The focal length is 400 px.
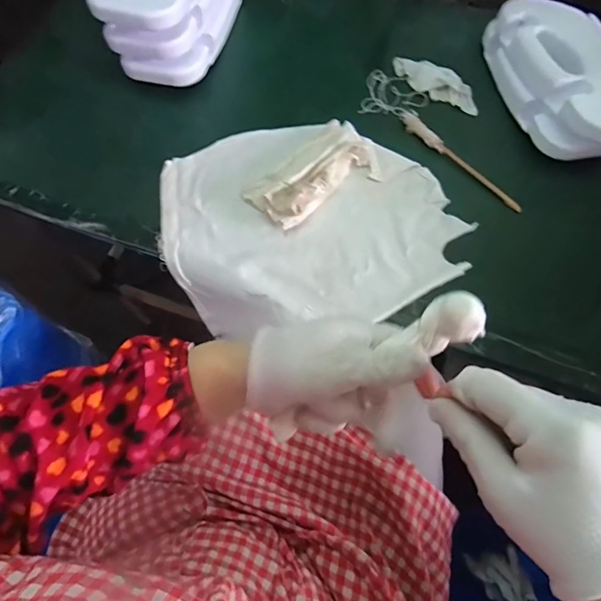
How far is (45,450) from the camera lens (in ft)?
0.786

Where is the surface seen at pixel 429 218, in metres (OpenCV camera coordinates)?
(0.165, -0.105, 0.517)

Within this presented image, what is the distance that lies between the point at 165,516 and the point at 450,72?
669 millimetres

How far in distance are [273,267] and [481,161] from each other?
1.065 ft

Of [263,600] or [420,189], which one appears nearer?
[263,600]

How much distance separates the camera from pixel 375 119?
1.941 feet

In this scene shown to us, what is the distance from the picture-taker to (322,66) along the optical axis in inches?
25.77

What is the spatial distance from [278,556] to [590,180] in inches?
22.46

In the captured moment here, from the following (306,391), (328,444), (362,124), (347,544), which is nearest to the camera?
(306,391)

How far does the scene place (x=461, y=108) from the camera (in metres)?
0.592

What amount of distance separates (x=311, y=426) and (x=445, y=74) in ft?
1.835

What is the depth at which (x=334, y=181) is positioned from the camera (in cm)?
53.4

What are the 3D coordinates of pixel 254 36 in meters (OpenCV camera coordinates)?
(-0.076, -0.434, 0.664)

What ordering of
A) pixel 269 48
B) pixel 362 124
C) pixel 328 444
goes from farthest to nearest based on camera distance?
1. pixel 269 48
2. pixel 362 124
3. pixel 328 444

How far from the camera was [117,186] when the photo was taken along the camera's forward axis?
562 millimetres

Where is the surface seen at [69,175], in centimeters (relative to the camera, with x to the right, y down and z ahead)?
(-31.3, -16.9, 54.7)

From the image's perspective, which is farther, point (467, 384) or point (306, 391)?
point (306, 391)

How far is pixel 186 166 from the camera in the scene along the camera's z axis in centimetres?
55.6

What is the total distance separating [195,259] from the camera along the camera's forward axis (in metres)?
0.496

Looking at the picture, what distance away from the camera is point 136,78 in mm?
595

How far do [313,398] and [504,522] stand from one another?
0.387ft

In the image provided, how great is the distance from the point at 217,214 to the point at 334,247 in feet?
0.521

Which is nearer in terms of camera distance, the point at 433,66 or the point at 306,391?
the point at 306,391
